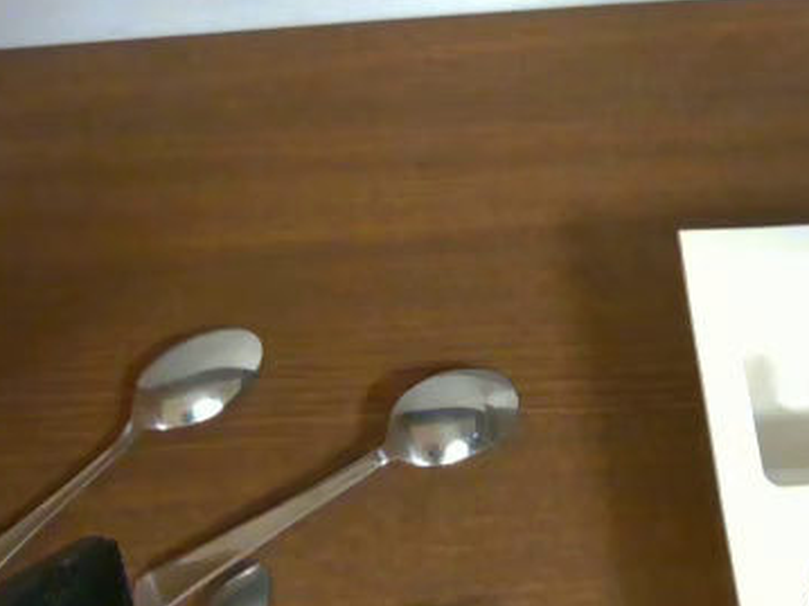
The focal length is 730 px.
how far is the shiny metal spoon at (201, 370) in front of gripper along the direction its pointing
The approach depth from the fingertips to the shiny metal spoon at (201, 370) is about 0.227 m.
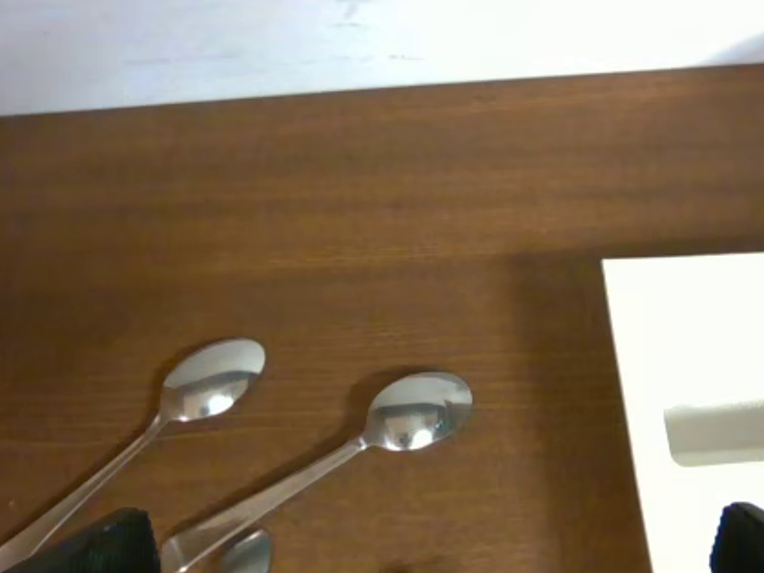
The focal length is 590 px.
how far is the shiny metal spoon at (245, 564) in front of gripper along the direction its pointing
The approach depth from the fingertips to the shiny metal spoon at (245, 564) is about 0.151 m.
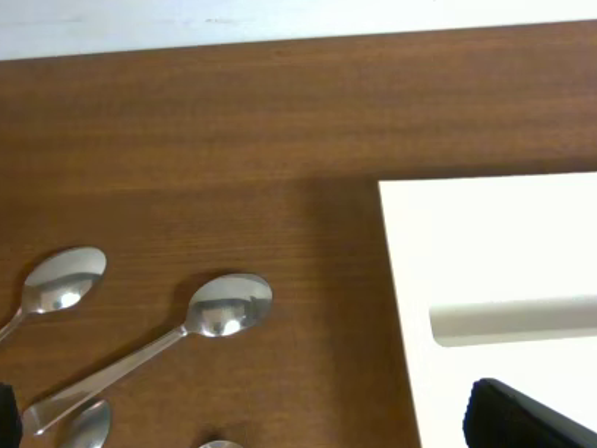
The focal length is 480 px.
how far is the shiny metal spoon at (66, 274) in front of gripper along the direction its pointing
The approach depth from the fingertips to the shiny metal spoon at (66, 274) is about 0.227 m.
